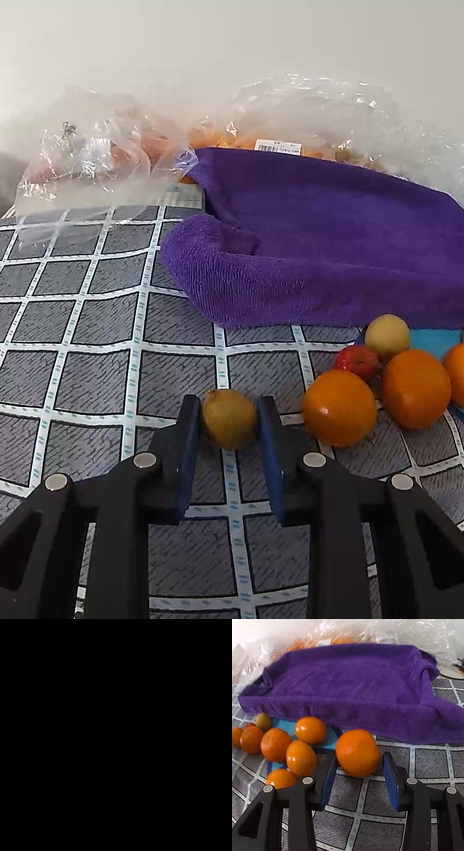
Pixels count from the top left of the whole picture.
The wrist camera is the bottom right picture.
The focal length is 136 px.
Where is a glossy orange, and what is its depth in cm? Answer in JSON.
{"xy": [358, 752], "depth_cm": 10.0}
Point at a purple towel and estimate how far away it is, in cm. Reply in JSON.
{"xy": [346, 685], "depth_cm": 21.2}
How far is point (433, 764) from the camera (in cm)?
11.8
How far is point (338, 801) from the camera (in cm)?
10.5
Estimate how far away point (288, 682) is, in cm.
24.8
